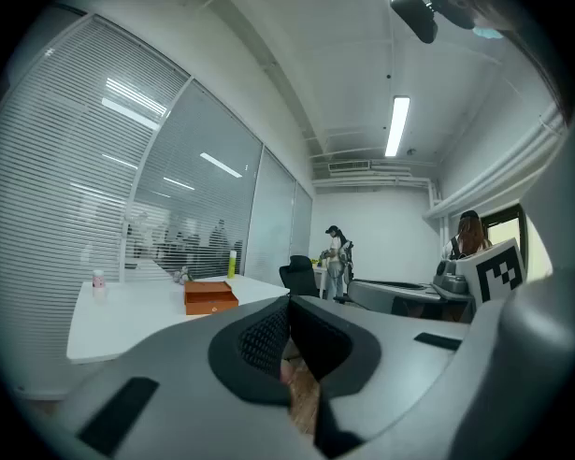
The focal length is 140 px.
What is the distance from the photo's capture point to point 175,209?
79.2 centimetres

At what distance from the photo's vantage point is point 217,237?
3.702 feet

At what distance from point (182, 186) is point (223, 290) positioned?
0.749 metres

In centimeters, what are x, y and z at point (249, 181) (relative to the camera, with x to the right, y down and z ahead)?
(-40.6, -51.4, 142.6)

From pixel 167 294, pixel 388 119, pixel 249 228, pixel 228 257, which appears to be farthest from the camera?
pixel 388 119

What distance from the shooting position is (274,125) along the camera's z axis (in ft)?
5.636

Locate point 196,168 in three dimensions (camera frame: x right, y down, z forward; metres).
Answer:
(-0.675, -0.459, 0.895)

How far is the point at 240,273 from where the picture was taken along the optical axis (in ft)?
4.608

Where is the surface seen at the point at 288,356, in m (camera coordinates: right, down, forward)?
(0.015, 1.266, 1.129)

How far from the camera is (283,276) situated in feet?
4.329

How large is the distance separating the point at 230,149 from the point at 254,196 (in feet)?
1.832

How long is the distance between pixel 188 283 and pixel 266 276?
1282mm

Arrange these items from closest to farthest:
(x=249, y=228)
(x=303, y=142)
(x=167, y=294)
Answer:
(x=167, y=294), (x=249, y=228), (x=303, y=142)

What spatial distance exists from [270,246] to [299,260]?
558 mm

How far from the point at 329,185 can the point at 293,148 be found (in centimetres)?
141.8

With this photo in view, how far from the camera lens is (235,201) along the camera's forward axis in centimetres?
128.0

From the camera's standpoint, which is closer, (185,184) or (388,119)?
(185,184)

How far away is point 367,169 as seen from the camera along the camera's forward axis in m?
2.750

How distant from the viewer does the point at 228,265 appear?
4.114 feet

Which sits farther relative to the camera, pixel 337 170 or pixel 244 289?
pixel 337 170

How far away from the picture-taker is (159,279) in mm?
692

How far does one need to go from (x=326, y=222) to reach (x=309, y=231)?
0.519 m

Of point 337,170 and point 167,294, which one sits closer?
point 167,294
